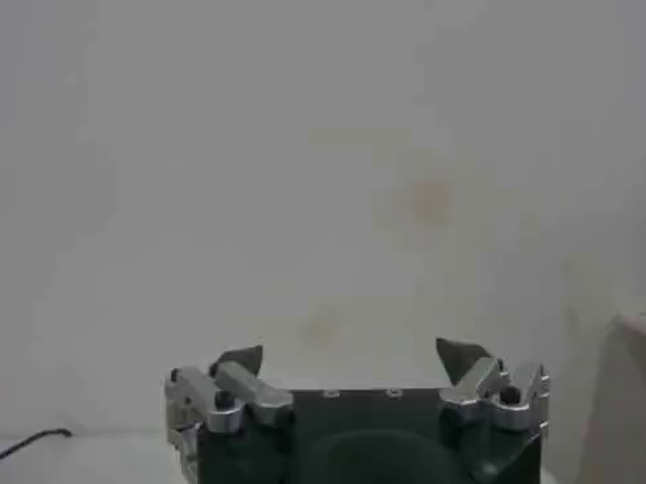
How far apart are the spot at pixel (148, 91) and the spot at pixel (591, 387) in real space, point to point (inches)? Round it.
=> 30 inches
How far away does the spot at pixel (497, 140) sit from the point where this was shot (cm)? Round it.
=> 59 centimeters
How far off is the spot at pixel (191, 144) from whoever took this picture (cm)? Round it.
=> 59 centimeters
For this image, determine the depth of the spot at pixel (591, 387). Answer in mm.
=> 616 millimeters
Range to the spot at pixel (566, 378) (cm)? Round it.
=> 61 centimeters
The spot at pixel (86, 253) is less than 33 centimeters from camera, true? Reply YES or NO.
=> NO
